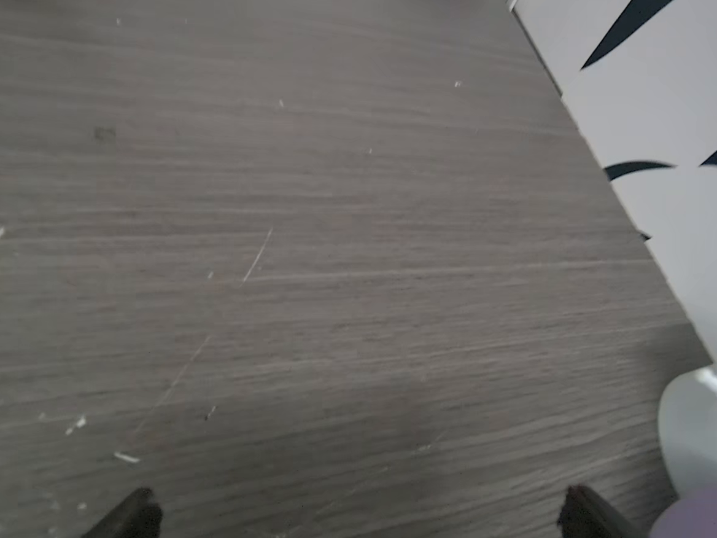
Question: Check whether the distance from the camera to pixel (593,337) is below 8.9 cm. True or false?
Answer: false

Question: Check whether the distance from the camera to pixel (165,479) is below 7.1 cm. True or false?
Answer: false

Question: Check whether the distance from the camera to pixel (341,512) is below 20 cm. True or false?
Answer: true

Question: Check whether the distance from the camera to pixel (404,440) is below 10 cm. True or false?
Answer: false

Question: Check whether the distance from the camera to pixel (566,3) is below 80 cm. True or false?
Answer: true

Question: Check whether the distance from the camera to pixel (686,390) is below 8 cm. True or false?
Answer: false

